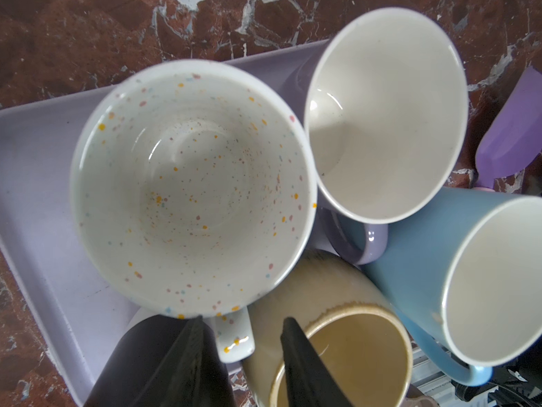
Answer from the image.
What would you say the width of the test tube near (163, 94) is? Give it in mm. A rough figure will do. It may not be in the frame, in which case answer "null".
null
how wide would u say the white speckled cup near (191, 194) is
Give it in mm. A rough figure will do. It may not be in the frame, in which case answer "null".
89 mm.
